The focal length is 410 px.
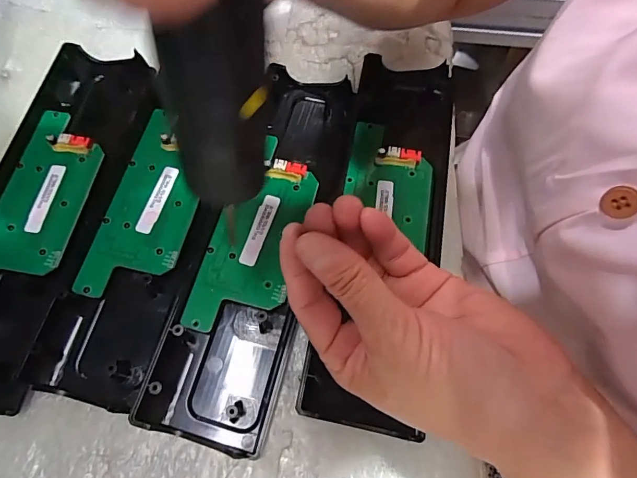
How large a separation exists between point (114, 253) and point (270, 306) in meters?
0.10

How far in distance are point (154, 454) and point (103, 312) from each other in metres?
0.09

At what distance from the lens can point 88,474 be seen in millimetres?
205

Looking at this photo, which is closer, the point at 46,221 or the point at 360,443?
the point at 360,443

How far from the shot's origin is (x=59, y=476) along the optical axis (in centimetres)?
20.4

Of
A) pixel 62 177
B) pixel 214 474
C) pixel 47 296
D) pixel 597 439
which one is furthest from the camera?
pixel 62 177

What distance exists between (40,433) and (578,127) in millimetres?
291

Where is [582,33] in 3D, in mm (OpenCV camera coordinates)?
(104, -81, 173)

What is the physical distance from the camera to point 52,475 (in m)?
0.20

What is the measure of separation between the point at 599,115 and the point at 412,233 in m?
0.12

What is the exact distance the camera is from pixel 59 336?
8.76 inches

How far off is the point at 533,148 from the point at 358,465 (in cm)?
17.6

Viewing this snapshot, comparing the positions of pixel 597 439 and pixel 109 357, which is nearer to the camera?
pixel 597 439

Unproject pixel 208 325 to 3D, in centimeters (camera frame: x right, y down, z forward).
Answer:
(-6.4, 5.0, 23.2)

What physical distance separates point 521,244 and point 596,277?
3.07 inches

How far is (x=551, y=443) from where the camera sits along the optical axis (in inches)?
5.89

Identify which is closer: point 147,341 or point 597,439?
point 597,439

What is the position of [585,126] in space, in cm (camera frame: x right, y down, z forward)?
(9.5, -4.0, 15.6)

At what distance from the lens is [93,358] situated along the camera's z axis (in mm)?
224

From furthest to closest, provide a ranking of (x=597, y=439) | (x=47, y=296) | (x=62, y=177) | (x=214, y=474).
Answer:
(x=62, y=177), (x=47, y=296), (x=214, y=474), (x=597, y=439)

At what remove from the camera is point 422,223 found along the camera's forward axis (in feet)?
0.86

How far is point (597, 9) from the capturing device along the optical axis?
0.17 m

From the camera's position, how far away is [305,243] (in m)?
0.16
